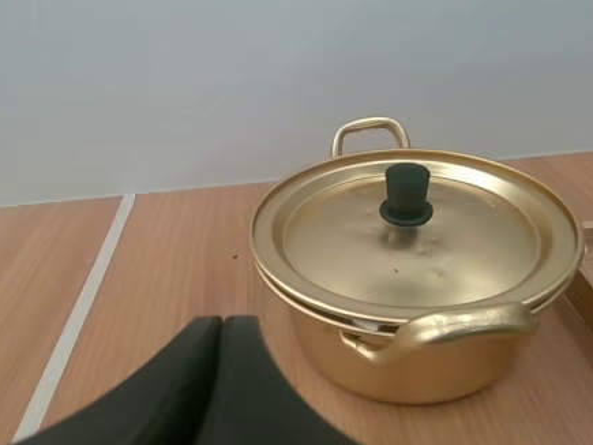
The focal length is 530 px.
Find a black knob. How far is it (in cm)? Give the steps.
Pixel: (405, 209)
Edge pixels: (406, 163), (406, 225)
Size in the image = 225 − 163 = 62 px
True size ≈ 3.2 cm
Distance from the camera = focal length × true size ÷ size in the image = 530 × 3.2 ÷ 62 = 27.4 cm
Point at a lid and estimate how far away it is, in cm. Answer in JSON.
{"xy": [390, 236], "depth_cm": 26.7}
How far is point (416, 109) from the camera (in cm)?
46.2
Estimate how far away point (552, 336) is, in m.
0.301
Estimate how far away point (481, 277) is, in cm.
23.9
